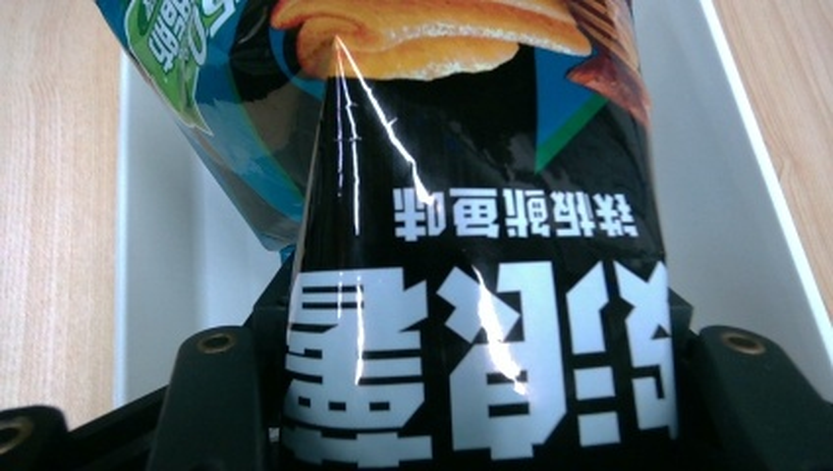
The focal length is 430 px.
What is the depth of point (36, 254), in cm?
16.4
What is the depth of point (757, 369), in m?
0.065
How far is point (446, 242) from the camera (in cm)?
6.2
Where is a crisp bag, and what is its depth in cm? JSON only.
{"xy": [478, 336], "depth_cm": 6.1}
